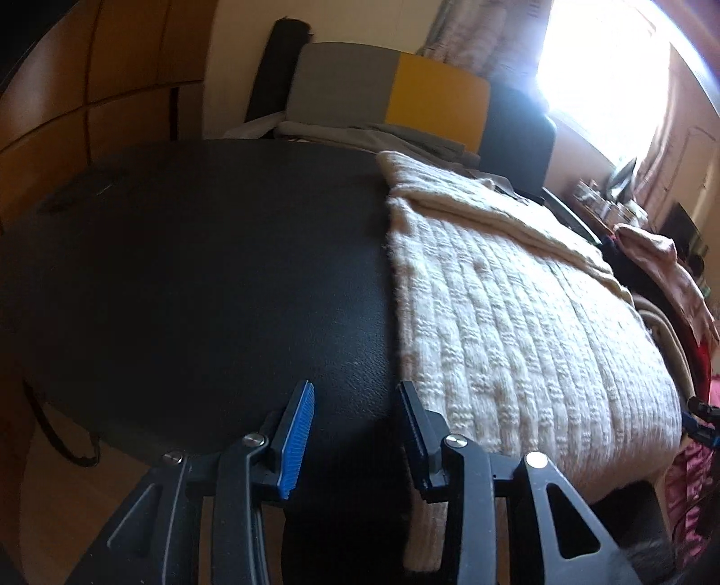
The spot at pixel x=200, y=485 appears at a camera distance of 0.060 metres.
As far as I can tell, the spot at pixel x=340, y=402 is 0.130 metres from the camera.
Along the camera's viewing axis, the spot at pixel x=486, y=101 is 0.752 metres out.
The spot at pixel x=399, y=175 has a depth from the camera of 0.304 metres.
The 3D distance between the spot at pixel x=340, y=402 and the spot at pixel x=433, y=425 comes to 0.055 metres.
The distance from the camera to the spot at pixel x=249, y=365 comes out to 0.135 metres.
Measured in 3D, the distance from the spot at pixel x=399, y=175 to the spot at pixel x=249, y=365 is 0.280 metres.
